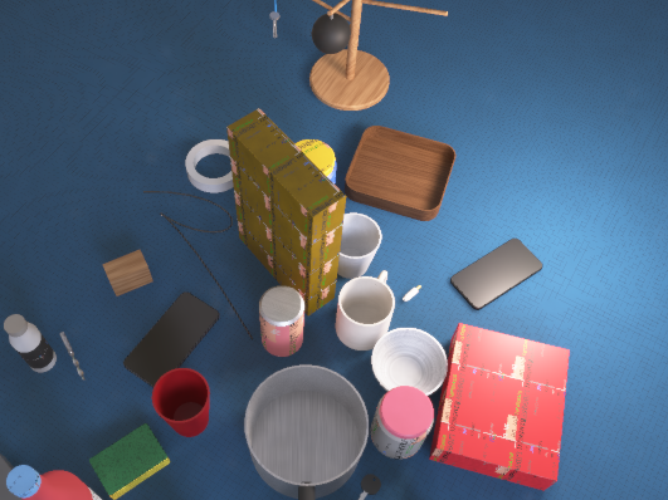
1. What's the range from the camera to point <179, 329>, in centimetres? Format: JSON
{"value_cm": 111.6}
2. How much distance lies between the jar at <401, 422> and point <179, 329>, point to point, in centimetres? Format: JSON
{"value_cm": 38.9}
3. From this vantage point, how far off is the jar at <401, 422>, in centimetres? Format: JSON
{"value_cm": 95.5}
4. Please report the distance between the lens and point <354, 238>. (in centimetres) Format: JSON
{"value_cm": 119.7}
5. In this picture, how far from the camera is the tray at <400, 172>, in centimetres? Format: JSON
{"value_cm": 130.9}
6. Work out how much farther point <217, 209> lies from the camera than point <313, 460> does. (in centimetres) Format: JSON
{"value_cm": 22.5}
